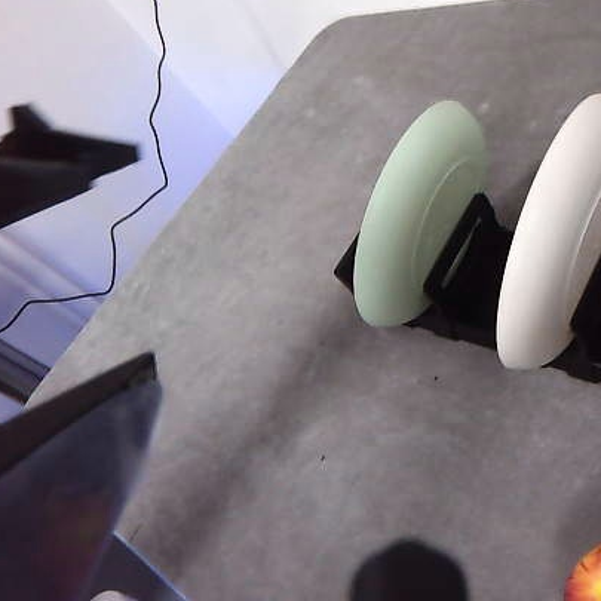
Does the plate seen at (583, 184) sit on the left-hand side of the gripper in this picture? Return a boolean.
False
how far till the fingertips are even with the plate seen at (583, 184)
26.2 centimetres
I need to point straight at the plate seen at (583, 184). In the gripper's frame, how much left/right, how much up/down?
Right 10.9 centimetres, then down 3.8 centimetres
